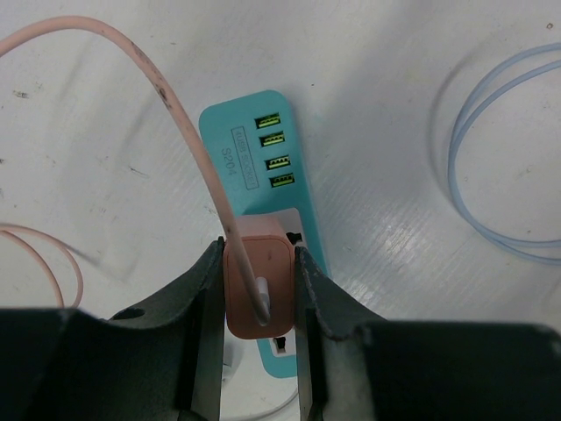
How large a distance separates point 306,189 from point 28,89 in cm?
19.2

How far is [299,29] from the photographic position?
194 mm

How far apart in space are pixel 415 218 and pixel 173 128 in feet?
0.52

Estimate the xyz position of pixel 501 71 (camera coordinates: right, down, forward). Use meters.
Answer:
(0.122, -0.078, 0.186)

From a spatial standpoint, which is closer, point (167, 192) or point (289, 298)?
point (289, 298)

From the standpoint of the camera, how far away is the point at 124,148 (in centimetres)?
21.8

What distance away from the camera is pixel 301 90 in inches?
7.87

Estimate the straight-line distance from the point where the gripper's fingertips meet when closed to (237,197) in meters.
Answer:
0.05

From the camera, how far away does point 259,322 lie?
13.3cm

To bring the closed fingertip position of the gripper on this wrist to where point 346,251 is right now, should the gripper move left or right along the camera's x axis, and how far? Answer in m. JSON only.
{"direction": "right", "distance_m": 0.048}

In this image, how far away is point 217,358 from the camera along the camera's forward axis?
117 mm

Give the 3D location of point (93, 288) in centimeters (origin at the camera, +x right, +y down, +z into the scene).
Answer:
(-13.0, 5.3, 23.9)

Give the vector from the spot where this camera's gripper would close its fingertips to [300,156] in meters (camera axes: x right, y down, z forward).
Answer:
(0.017, -0.047, 0.028)

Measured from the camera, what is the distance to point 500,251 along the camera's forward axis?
203mm

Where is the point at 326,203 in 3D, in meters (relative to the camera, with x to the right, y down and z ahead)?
(0.029, -0.006, 0.210)

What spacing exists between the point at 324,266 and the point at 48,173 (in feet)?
0.63

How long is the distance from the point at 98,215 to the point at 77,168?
33mm

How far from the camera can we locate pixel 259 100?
0.572ft

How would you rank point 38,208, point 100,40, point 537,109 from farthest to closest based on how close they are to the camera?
point 38,208 > point 100,40 > point 537,109

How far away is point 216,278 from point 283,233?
0.131ft

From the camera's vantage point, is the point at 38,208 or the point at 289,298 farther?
the point at 38,208

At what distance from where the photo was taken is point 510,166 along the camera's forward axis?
0.638 feet

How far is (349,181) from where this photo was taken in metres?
0.21

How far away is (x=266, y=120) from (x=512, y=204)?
0.493 feet

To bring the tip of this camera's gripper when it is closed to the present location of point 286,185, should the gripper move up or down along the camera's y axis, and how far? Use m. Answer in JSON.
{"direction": "up", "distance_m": 0.032}

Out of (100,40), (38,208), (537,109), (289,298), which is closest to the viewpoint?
(289,298)
